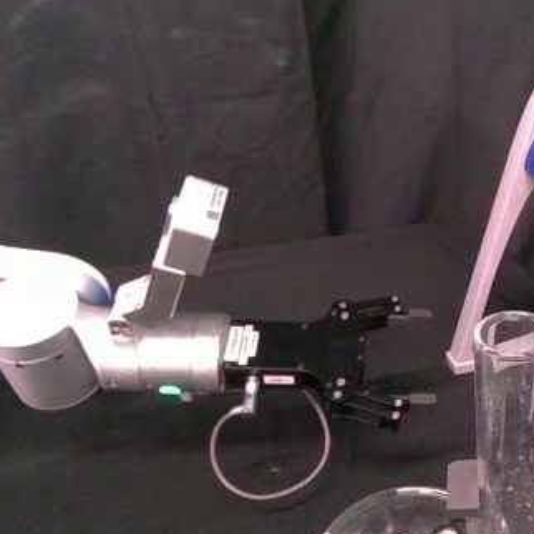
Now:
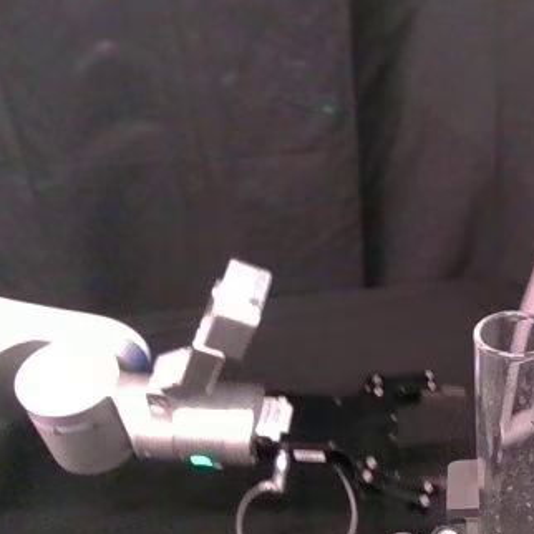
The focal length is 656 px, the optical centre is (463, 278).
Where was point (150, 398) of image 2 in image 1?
[112, 327]
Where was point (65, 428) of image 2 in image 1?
[27, 361]
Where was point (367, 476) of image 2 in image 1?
[337, 395]
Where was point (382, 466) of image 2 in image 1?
[352, 386]
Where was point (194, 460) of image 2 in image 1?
[163, 390]
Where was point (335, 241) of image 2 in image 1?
[296, 187]
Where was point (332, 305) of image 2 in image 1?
[296, 253]
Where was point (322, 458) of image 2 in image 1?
[292, 381]
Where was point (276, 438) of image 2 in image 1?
[243, 362]
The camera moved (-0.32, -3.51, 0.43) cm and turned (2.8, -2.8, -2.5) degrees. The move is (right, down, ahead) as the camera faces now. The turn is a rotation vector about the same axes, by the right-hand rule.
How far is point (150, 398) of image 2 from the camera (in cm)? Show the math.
Same point in image 1: (112, 327)
Lens distortion: small
With the camera's turn undone = (112, 327) rotated by (-2.8, 2.8, 2.5) degrees = (148, 343)
Parallax in y = 343 − 398 = -55 px
Pixels from centre = 343 − 278 = 65 px
Depth = (focal length × move down − pixels from centre × move ahead) ÷ parallax = (656 × (-3.51) − 65 × 0.43) ÷ (-55) = (-2302.56 − 27.95) ÷ (-55) = -2330.51 ÷ (-55) = 42.4 cm
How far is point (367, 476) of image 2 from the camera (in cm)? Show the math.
Same point in image 1: (337, 395)
Lens distortion: small
With the camera's turn undone = (337, 395) rotated by (-2.8, 2.8, 2.5) degrees = (363, 422)
Parallax in y = 422 − 476 = -54 px
Pixels from centre = 422 − 278 = 144 px
Depth = (focal length × move down − pixels from centre × move ahead) ÷ parallax = (656 × (-3.51) − 144 × 0.43) ÷ (-54) = (-2302.56 − 61.92) ÷ (-54) = -2364.48 ÷ (-54) = 43.8 cm
